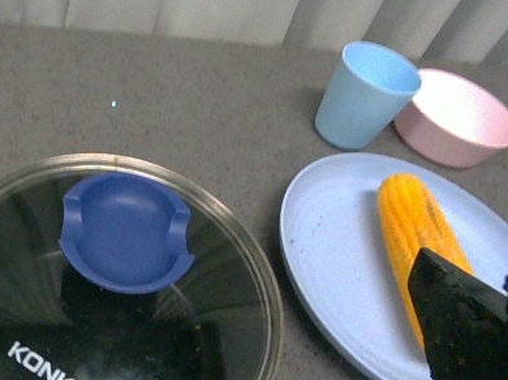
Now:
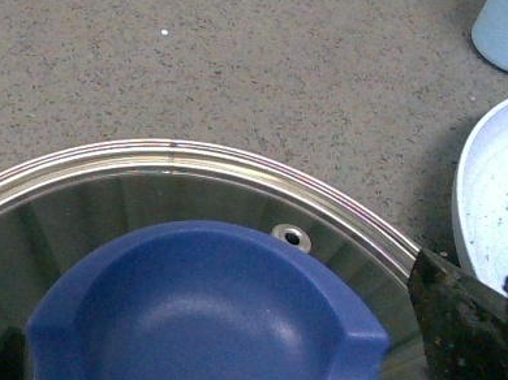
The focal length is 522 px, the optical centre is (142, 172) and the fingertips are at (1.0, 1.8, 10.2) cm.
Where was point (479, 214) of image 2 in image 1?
[301, 226]
